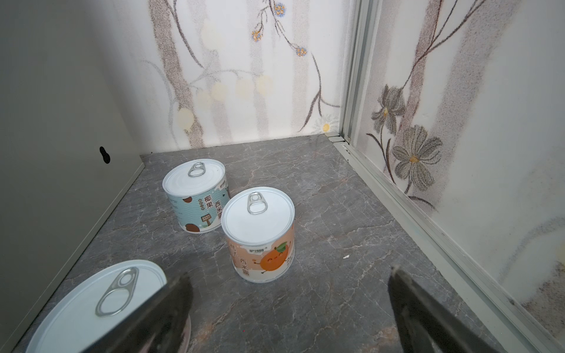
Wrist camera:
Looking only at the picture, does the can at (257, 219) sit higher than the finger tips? yes
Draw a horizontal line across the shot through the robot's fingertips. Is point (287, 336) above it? no
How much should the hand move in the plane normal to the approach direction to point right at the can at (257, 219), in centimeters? left: 3.0; down: 4.6
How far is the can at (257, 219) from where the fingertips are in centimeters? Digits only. 11.1
